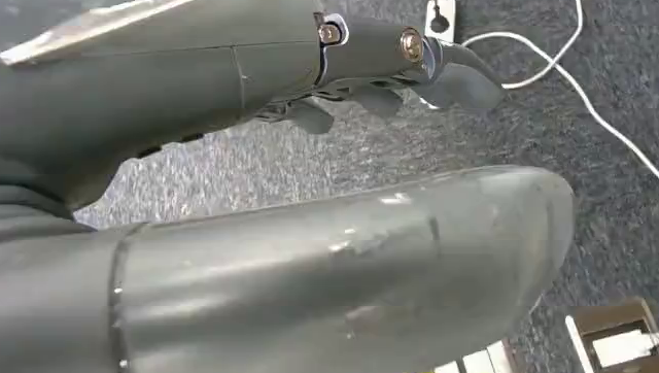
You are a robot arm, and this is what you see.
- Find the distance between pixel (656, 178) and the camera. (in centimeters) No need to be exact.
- 65 cm.
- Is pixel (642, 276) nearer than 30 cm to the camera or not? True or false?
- false
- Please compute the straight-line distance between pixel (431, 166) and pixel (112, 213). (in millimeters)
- About 637 mm.
